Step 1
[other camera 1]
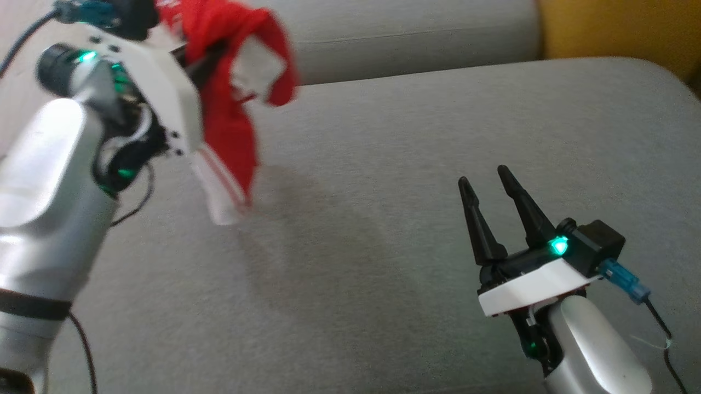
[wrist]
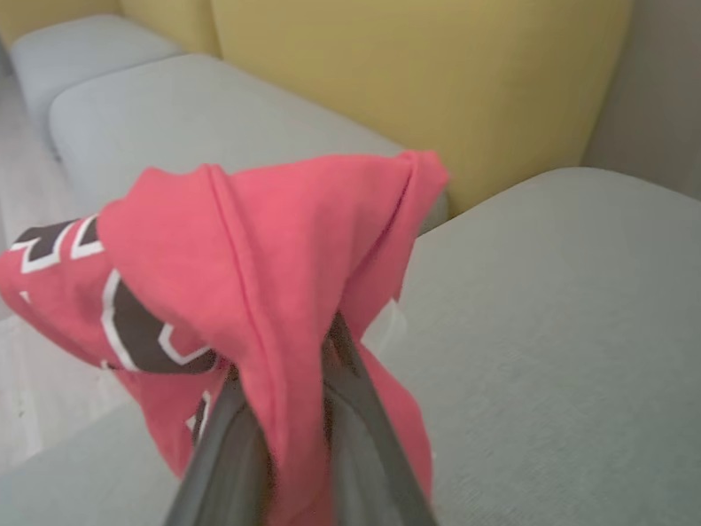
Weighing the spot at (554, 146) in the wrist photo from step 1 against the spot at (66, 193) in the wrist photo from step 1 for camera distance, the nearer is the spot at (554, 146) in the wrist photo from step 1.
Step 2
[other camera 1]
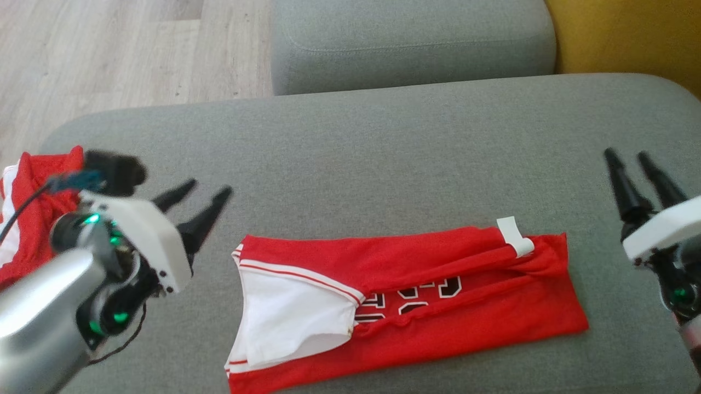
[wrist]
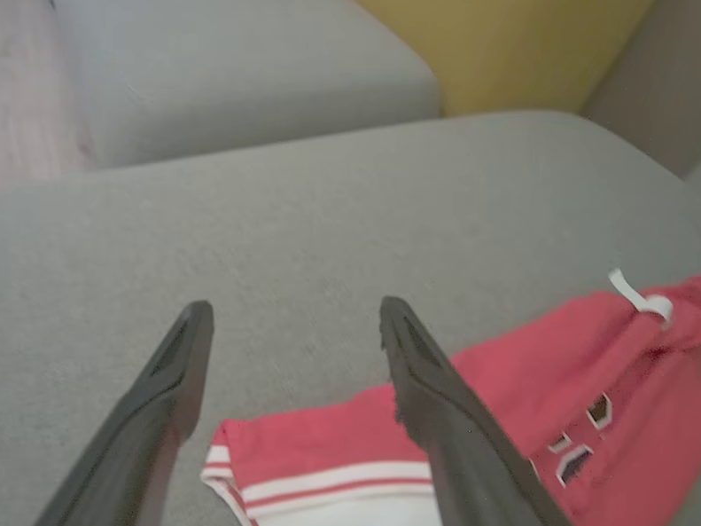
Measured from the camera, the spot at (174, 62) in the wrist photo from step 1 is 132.0 centimetres away.
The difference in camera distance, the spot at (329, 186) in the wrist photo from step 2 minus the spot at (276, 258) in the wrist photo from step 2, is 8.3 centimetres.
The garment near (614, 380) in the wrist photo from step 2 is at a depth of 33.2 centimetres.
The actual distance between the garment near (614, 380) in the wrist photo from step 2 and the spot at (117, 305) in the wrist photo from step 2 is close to 36.0 centimetres.
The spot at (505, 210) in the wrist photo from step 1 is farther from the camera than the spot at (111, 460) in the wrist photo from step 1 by 28.3 centimetres.
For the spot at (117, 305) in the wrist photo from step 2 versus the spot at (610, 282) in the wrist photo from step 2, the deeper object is the spot at (610, 282) in the wrist photo from step 2.
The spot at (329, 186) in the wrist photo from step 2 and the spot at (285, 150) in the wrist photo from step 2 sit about 8.7 centimetres from each other.
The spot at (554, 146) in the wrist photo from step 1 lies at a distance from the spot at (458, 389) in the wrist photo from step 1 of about 58.6 centimetres.
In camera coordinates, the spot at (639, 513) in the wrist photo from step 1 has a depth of 33.1 centimetres.
